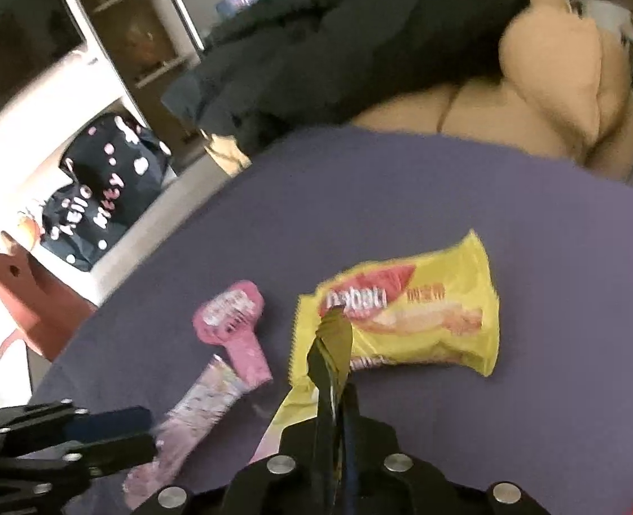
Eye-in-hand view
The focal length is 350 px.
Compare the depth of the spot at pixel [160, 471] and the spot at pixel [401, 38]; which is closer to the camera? the spot at pixel [160, 471]
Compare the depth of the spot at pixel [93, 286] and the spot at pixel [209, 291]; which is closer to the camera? the spot at pixel [209, 291]
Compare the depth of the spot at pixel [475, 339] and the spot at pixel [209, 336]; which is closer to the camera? the spot at pixel [475, 339]
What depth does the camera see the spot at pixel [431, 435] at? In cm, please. about 14.3cm
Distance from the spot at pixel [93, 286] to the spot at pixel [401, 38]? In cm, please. about 163.9cm
